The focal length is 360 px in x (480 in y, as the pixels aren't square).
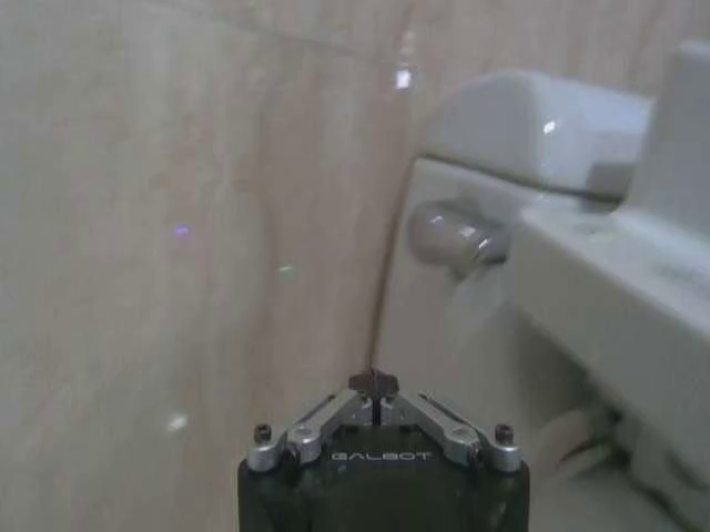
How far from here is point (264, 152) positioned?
1.038 feet

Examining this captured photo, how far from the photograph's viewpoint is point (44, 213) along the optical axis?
252 millimetres

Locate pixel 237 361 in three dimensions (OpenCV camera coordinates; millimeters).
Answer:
(-115, 62, 340)

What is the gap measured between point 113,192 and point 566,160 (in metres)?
0.323

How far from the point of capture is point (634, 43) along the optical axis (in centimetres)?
52.6

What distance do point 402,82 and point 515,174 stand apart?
170 millimetres

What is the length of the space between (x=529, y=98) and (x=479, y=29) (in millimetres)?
200

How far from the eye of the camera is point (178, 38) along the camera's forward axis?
270 millimetres

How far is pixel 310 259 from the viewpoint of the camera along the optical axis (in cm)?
35.6

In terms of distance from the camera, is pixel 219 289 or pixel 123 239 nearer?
pixel 123 239

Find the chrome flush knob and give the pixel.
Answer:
[449, 235]

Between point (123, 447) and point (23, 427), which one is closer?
point (23, 427)

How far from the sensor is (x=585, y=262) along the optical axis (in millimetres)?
148

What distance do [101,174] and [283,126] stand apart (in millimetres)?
142

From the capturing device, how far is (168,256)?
29.4 cm

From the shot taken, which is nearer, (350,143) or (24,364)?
(24,364)

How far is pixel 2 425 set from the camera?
0.264 metres

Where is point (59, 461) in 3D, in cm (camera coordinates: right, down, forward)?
(-23.9, 11.2, 28.4)
